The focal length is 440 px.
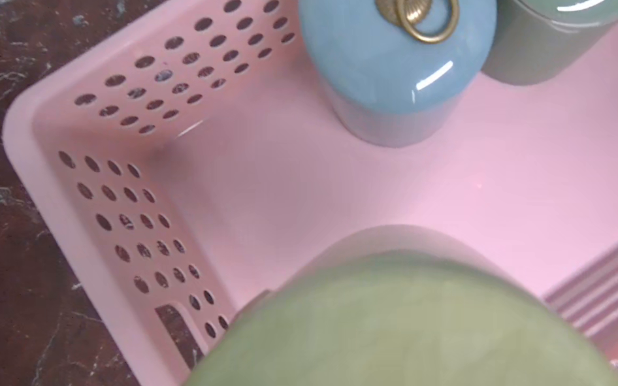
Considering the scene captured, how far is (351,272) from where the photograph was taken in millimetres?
64

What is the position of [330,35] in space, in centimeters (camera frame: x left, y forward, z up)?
(-1.0, 17.6, 5.7)

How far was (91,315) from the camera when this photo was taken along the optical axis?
28.3 centimetres

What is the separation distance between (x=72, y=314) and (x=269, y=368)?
0.26 meters

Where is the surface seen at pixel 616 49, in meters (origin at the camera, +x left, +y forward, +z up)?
(-0.183, 0.234, 0.081)

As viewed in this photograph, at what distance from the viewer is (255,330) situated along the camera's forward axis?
64 millimetres

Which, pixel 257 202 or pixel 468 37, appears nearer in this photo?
pixel 468 37

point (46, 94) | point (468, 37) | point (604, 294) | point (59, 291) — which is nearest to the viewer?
point (468, 37)

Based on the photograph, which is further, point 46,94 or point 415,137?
point 415,137

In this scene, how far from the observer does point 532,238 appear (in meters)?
0.24

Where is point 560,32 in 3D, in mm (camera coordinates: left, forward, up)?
(-106, 171, 64)

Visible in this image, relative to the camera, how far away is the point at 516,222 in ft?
0.78

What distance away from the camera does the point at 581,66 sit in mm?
238

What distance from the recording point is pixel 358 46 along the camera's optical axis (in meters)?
0.17

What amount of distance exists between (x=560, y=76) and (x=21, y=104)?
26.4cm

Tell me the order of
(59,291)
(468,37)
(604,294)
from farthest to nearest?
1. (59,291)
2. (604,294)
3. (468,37)

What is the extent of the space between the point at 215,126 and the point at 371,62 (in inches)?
5.06

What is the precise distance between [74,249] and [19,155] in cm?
4.1

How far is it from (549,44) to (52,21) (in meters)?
0.28

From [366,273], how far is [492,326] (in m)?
0.02

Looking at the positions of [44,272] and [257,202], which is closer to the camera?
[257,202]

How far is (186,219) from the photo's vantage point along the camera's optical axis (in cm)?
27.2

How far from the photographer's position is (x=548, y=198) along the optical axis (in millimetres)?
236
